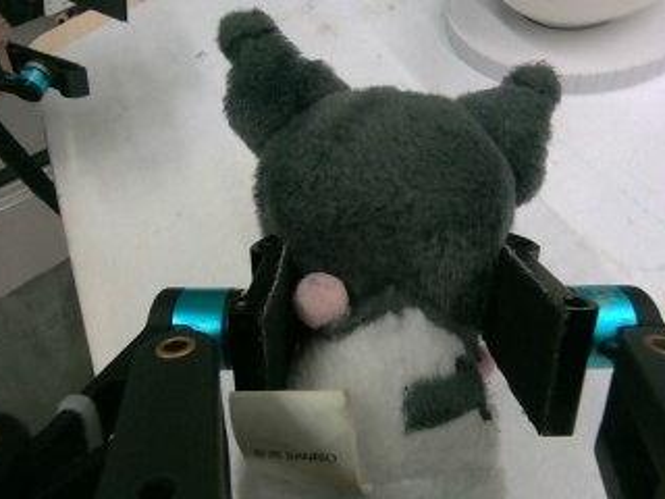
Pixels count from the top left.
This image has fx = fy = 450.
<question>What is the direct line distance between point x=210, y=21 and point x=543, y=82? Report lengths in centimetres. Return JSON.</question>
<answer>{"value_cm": 38.2}</answer>
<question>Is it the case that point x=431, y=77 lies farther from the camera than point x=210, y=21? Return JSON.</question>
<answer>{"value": false}</answer>
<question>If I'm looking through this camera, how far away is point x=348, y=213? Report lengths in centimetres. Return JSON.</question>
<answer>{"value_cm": 7.0}</answer>
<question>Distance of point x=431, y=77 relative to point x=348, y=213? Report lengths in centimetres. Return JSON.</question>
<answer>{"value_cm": 27.0}</answer>
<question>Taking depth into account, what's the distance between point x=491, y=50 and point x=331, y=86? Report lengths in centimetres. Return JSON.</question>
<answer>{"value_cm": 24.4}</answer>
